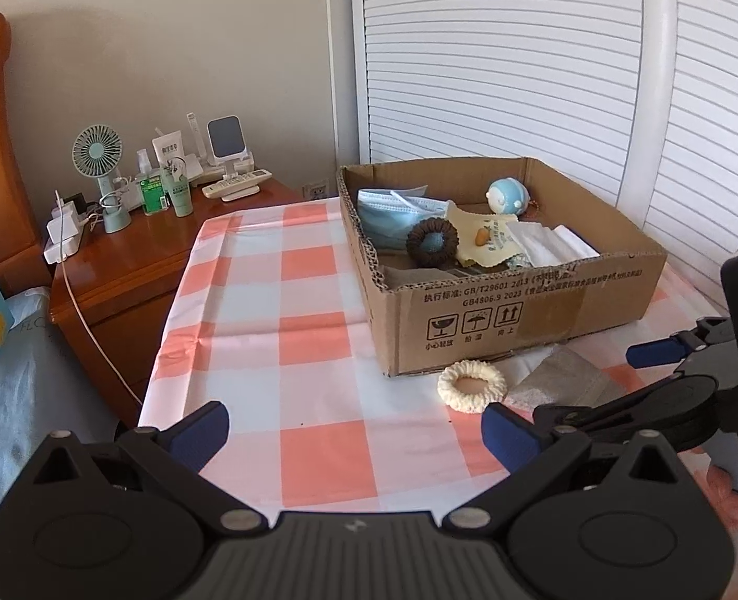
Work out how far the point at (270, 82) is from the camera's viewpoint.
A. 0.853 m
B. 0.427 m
A. 0.853 m
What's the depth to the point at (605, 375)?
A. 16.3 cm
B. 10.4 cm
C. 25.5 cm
C. 25.5 cm
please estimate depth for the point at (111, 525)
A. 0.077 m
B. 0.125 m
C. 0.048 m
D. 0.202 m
C. 0.048 m
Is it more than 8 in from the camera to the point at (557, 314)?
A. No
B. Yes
B. Yes
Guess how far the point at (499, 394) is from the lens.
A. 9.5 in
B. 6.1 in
A. 9.5 in
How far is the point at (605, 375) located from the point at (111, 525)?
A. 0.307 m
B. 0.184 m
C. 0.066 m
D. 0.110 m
A. 0.307 m
